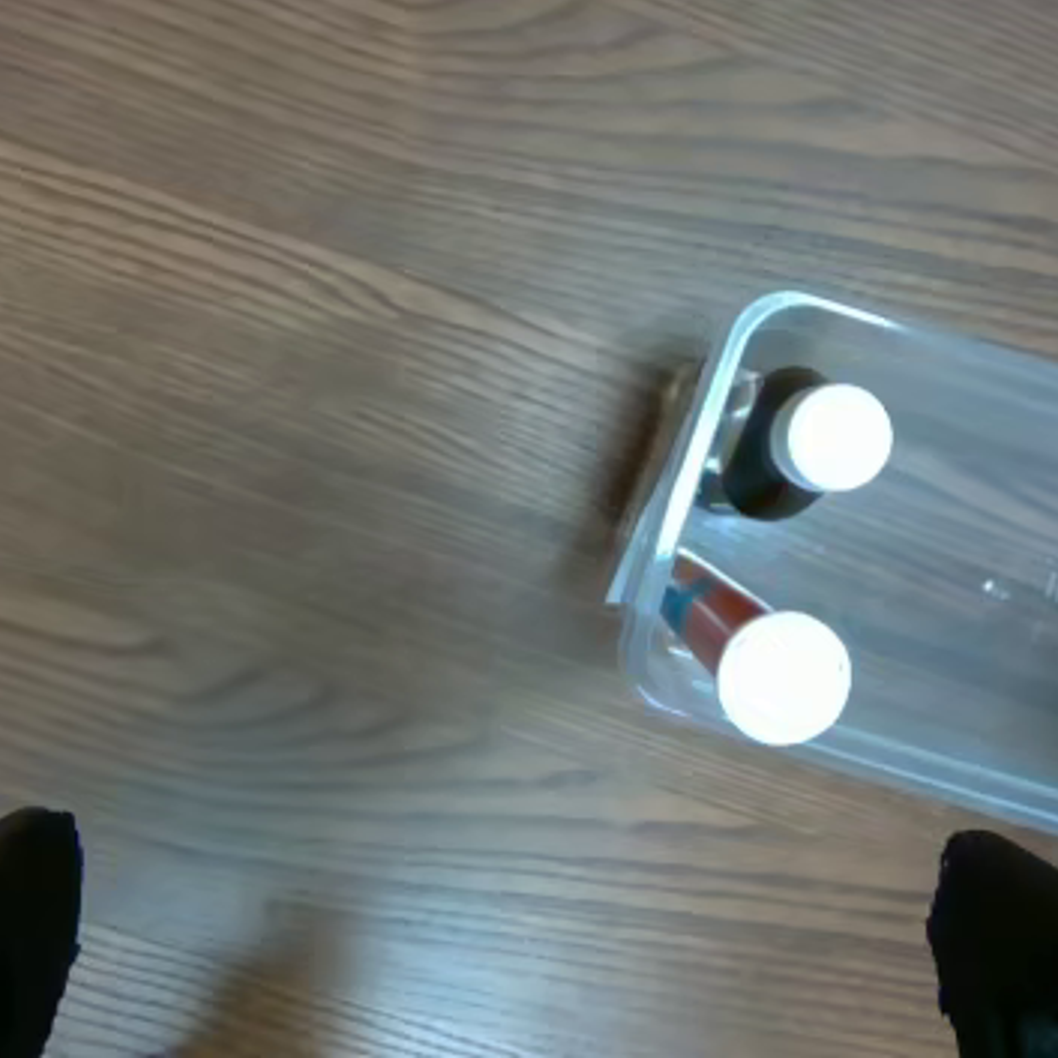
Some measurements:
Q1. What's the minimum gripper opening that fits around the white cap at [783, 678] in metres? Round it.
A1. 0.03

